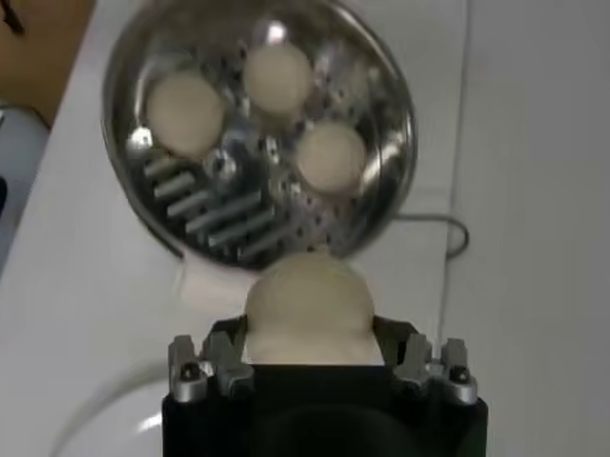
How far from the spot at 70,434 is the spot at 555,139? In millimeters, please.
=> Straight line: 860mm.
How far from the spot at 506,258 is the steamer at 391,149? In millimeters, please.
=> Straight line: 357mm.
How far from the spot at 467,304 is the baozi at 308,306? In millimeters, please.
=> Straight line: 476mm.
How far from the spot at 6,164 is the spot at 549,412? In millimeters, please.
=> Straight line: 1204mm.
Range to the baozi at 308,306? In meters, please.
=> That's 0.215m.
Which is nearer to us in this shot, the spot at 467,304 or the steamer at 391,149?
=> The steamer at 391,149 is closer to the camera.
